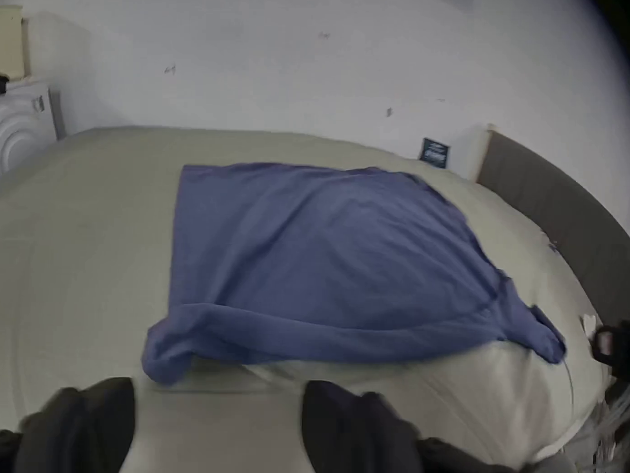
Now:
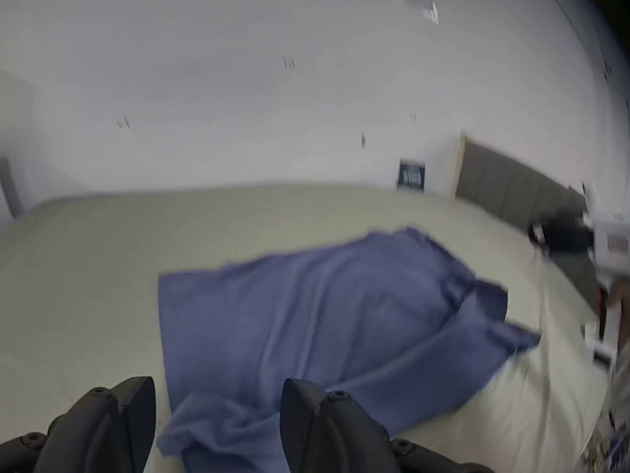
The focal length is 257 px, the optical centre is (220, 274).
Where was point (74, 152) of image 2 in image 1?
[122, 89]
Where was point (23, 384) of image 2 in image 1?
[56, 220]
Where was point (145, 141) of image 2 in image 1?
[187, 84]
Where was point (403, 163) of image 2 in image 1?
[427, 140]
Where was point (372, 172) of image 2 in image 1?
[396, 142]
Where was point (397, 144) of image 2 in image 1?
[423, 122]
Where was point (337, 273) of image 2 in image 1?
[329, 183]
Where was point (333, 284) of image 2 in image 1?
[324, 188]
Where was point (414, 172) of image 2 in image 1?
[437, 151]
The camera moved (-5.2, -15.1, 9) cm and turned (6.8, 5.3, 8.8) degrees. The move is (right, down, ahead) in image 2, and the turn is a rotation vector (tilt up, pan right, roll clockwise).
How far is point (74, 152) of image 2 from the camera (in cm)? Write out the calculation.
Same point in image 1: (122, 89)
Lens distortion: too large to triangulate
Estimated depth ~ 89.0 cm
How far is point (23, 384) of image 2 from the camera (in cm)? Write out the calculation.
Same point in image 1: (56, 220)
Lens distortion: too large to triangulate
Estimated depth ~ 26.0 cm
